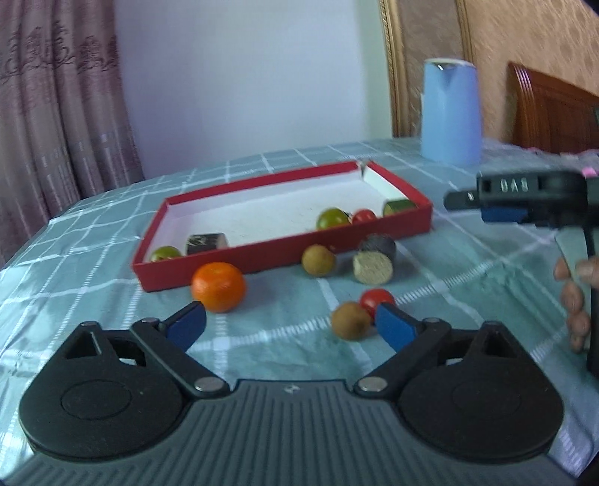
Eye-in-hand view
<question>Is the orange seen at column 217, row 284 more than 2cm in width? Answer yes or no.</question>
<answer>yes</answer>
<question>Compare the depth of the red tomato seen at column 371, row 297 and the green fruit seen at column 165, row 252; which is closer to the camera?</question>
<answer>the red tomato</answer>
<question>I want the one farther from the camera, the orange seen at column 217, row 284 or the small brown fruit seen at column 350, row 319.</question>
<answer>the orange</answer>
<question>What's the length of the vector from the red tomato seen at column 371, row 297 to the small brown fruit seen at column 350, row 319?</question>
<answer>26mm</answer>
